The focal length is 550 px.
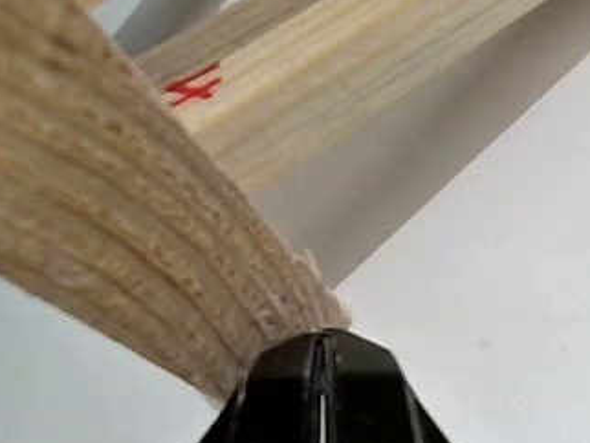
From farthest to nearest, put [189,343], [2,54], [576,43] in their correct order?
[576,43]
[189,343]
[2,54]

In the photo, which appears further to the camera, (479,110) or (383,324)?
(479,110)

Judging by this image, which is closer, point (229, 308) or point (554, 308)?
point (229, 308)

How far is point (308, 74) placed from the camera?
0.124 metres

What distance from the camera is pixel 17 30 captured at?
6.9 cm

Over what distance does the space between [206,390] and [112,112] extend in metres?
0.048

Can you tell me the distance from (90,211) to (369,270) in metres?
0.081

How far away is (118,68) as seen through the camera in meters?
0.077

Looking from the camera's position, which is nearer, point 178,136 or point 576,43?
point 178,136

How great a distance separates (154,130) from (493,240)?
3.32 inches

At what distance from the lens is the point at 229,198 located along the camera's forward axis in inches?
3.53

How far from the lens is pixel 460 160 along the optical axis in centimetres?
14.9

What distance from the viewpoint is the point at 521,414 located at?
10.3 cm

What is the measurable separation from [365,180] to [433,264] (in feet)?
0.123

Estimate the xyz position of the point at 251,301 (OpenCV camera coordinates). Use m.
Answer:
(-0.007, 0.014, 0.094)

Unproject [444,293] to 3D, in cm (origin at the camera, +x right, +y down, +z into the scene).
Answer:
(3.5, 1.7, 12.7)

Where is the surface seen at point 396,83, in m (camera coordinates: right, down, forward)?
(0.023, -0.030, 0.129)

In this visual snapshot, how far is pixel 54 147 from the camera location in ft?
0.240

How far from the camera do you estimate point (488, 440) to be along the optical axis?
0.103 metres

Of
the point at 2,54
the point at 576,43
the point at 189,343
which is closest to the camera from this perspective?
the point at 2,54

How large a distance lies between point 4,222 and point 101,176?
1.3 centimetres

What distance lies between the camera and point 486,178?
0.142 m
